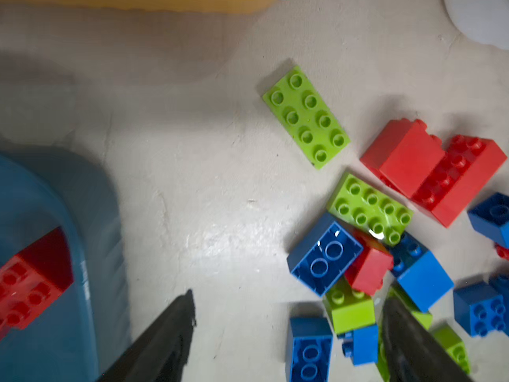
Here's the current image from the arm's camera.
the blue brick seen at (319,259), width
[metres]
0.048m

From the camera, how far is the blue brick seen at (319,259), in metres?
0.194m

